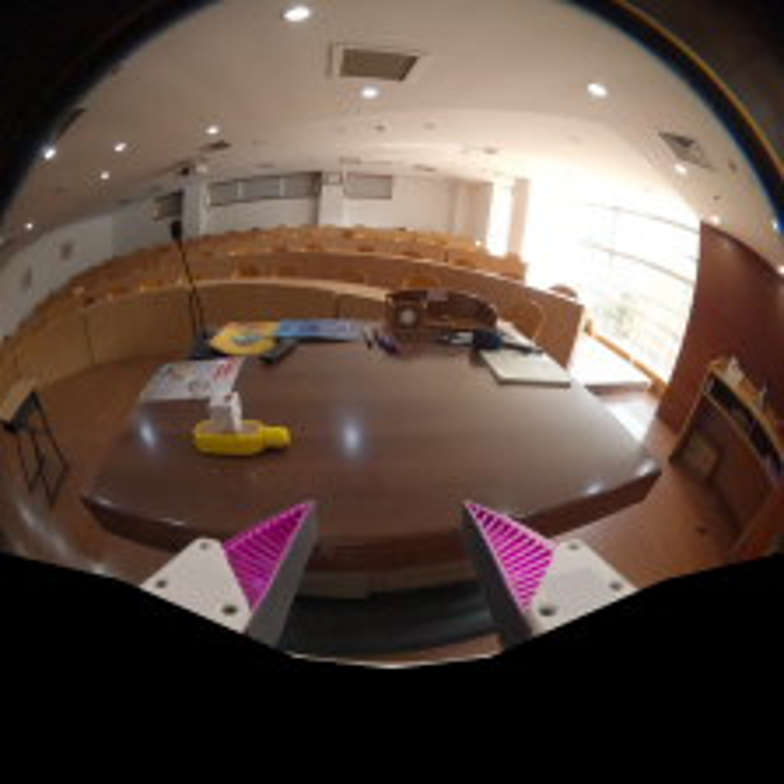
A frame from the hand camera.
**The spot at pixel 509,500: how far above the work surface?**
0.0 cm

